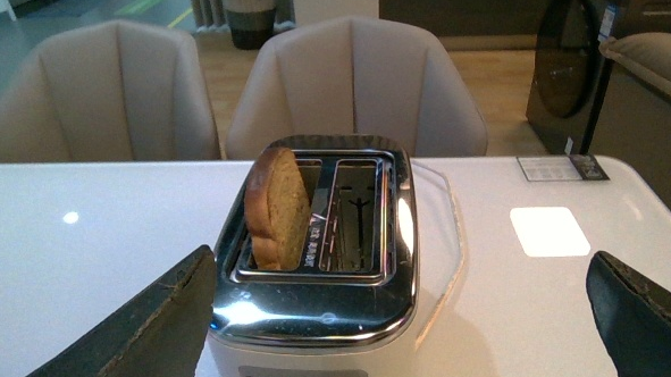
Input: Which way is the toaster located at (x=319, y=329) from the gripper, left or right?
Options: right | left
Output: left
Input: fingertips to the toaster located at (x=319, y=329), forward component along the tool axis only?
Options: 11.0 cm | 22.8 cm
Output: 11.0 cm
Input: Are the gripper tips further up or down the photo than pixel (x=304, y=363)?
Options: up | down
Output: up
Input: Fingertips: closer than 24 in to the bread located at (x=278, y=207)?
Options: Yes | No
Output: Yes
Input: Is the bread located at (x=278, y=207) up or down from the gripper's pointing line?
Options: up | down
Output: down
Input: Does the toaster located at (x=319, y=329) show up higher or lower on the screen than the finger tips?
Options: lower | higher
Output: lower
